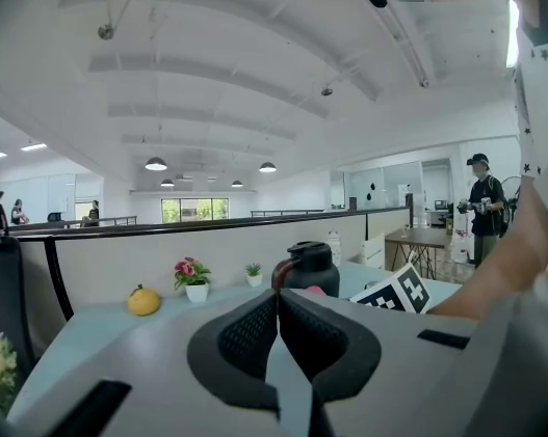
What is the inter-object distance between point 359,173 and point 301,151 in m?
2.191

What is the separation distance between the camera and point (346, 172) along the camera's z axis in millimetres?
5198

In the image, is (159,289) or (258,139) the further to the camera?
(258,139)

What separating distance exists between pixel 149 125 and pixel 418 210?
25.429ft

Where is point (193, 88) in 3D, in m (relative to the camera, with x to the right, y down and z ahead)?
(-1.692, -2.732, 2.488)

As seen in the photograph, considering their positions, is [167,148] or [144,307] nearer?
[144,307]

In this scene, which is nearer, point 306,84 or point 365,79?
point 365,79

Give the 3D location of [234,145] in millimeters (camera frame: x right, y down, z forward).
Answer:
(-1376, -2532, 5045)

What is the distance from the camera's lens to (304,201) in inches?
202.60

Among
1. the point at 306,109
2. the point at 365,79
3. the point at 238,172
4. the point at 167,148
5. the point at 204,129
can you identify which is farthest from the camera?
the point at 238,172

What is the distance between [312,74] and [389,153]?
2.341m

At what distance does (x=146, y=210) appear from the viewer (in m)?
4.931

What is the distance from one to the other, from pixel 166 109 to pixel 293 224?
439.4cm

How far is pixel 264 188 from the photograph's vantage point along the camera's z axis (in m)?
6.166

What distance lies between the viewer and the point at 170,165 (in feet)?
16.709

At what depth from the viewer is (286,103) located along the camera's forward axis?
316.2 cm

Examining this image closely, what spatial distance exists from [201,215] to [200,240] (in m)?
5.488

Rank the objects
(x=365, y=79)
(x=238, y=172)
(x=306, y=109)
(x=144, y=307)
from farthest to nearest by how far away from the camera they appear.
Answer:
(x=238, y=172) → (x=306, y=109) → (x=365, y=79) → (x=144, y=307)

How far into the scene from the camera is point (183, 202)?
5217 millimetres

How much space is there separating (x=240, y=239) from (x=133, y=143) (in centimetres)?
536.4

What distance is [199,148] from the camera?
4882 millimetres

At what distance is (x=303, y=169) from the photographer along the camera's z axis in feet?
16.188

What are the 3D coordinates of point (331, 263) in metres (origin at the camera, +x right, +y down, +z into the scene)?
(0.134, 0.106, 0.351)
